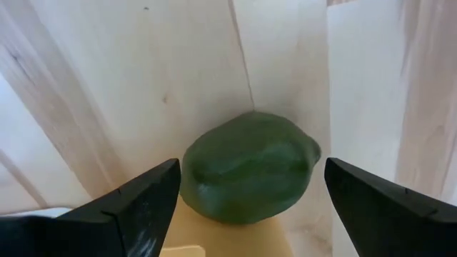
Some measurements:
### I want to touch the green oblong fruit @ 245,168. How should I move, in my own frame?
Left 4 mm, up 1 mm, forward 0 mm

